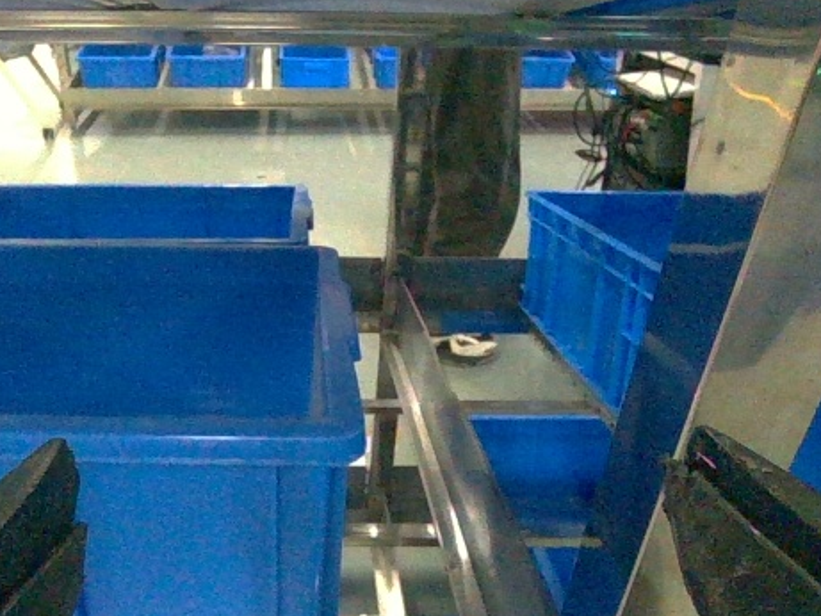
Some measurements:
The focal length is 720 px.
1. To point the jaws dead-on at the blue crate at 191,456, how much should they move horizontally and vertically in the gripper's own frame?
left by 6.3cm, then down by 15.0cm
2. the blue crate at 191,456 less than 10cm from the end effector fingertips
no
